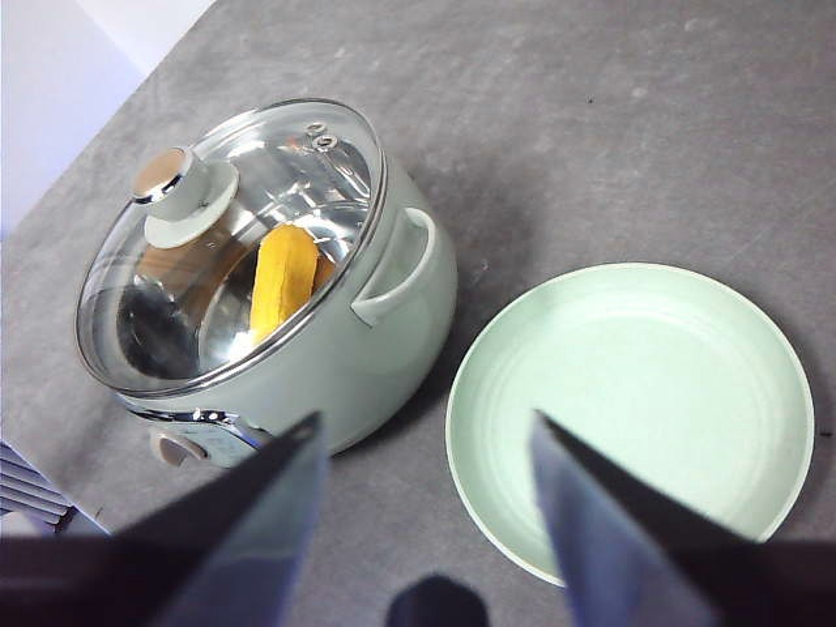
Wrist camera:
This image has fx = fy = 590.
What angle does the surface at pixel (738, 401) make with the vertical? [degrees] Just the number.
83
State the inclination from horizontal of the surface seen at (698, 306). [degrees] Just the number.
41
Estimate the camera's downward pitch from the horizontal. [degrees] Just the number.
48
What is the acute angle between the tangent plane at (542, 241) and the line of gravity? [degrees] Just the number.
90
